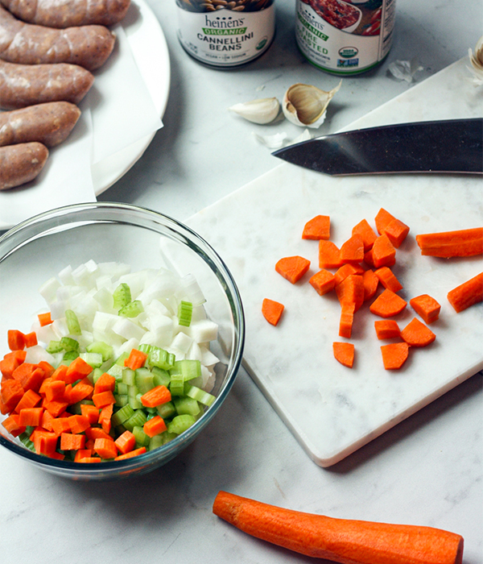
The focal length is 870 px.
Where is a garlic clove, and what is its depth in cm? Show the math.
Pixel: (307, 104)
Edge pixels: (283, 112), (340, 87)
Span in pixels = √((340 - 283)² + (112 - 87)²) = 62 px
True span ≈ 5.1 cm
Distance = focal length × true span / span in pixels = 870 × 5.1 / 62 = 71.6 cm
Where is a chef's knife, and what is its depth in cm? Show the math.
Pixel: (394, 150)
Edge pixels: (272, 153), (481, 143)
Span in pixels = √((481 - 272)² + (153 - 143)²) = 209 px
True span ≈ 16.3 cm
Distance = focal length × true span / span in pixels = 870 × 16.3 / 209 = 67.9 cm
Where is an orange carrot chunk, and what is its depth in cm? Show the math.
Pixel: (417, 333)
Edge pixels: (403, 329), (434, 339)
Span in pixels = √((434 - 403)² + (339 - 329)²) = 33 px
True span ≈ 2.3 cm
Distance = focal length × true span / span in pixels = 870 × 2.3 / 33 = 60.6 cm
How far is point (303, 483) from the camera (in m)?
0.59
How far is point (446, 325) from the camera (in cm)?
62.3
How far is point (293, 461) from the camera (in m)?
0.60
